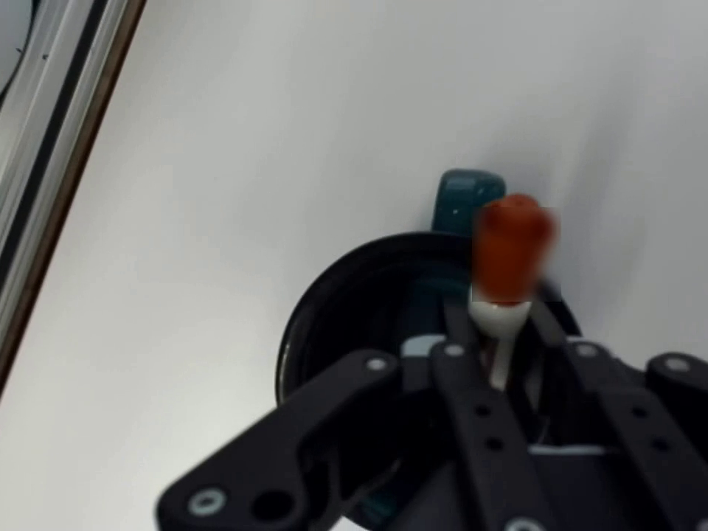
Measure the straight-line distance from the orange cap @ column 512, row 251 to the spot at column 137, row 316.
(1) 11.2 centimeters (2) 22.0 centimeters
(2)

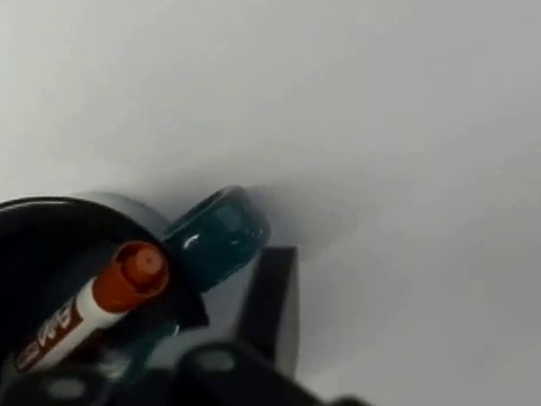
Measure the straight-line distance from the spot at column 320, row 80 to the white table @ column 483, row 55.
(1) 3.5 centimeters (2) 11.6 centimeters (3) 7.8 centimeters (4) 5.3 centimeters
(3)

